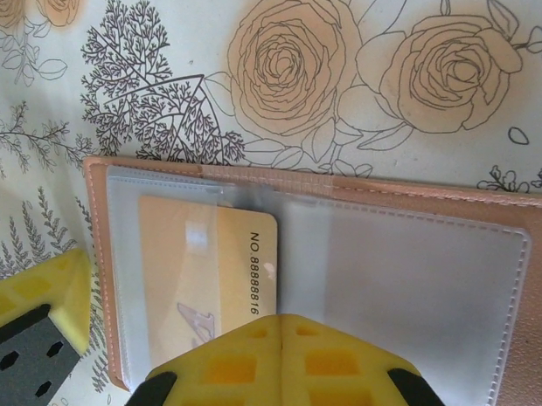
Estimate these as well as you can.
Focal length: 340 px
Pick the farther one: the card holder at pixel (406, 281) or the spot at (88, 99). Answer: The spot at (88, 99).
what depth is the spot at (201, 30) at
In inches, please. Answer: Looks like 4.2 inches.
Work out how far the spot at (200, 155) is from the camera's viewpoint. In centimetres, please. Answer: It's roughly 11.4 centimetres from the lens.
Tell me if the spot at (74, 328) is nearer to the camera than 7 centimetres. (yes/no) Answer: no
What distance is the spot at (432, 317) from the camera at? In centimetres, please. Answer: Roughly 8.6 centimetres from the viewpoint.
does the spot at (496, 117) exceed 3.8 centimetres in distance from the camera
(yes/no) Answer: yes
